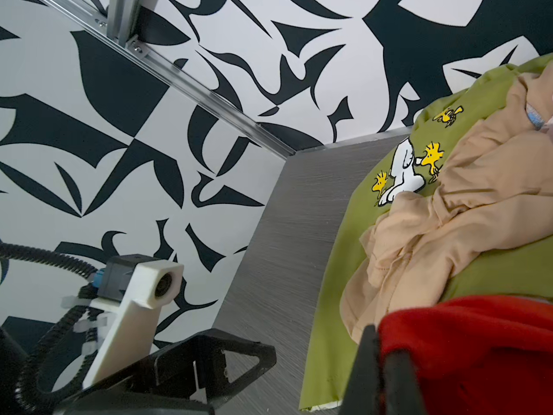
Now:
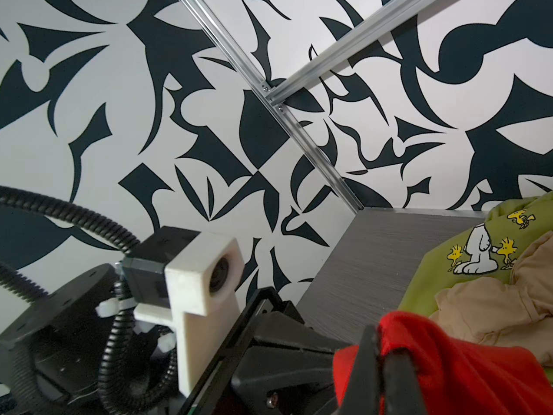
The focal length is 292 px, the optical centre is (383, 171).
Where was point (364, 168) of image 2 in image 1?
[274, 105]
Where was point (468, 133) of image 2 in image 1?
[367, 20]
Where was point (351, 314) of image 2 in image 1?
[284, 279]
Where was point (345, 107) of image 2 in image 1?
[209, 24]
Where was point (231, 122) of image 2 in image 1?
[69, 82]
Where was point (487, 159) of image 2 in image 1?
[400, 53]
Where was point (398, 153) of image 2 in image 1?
[299, 74]
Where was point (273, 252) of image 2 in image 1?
[190, 230]
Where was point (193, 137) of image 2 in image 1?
[10, 114]
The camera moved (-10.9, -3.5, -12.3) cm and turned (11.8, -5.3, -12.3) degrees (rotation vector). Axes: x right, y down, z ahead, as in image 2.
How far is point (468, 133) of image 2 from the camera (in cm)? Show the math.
In image 1: (367, 20)
Lens distortion: small, but non-square pixels can throw off triangulation
Depth: about 53.3 cm
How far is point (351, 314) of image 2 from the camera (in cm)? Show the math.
In image 1: (284, 279)
Lens distortion: small, but non-square pixels can throw off triangulation
Depth: about 61.9 cm
